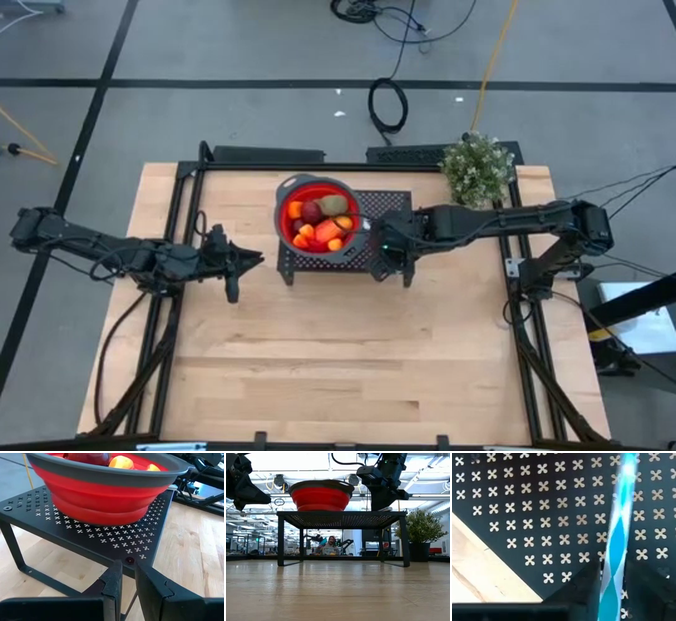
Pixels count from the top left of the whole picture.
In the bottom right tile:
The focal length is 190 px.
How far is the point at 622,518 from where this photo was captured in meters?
0.092

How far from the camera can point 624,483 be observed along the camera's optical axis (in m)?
0.093

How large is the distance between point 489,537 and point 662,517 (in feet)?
0.327

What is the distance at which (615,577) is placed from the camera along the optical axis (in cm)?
8.8

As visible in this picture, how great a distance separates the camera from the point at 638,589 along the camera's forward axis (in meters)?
0.078

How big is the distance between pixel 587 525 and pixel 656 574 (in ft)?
0.143

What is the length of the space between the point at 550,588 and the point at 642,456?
0.088 metres

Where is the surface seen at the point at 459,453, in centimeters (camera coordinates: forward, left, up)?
(12.5, 6.4, 5.2)

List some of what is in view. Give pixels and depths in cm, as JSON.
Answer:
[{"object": "slim blue-and-white striped stick", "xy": [617, 537], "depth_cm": 9.2}]

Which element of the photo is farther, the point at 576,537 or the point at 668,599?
the point at 576,537

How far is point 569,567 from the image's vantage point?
0.106 metres

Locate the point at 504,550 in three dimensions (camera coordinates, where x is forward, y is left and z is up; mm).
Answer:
(117, 35, -8)

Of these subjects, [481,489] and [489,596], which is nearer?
[481,489]

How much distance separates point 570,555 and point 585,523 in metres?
0.020

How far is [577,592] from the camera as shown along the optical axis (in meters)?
0.065

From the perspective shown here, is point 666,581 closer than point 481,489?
Yes

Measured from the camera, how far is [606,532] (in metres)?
0.099

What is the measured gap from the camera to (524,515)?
0.370 feet
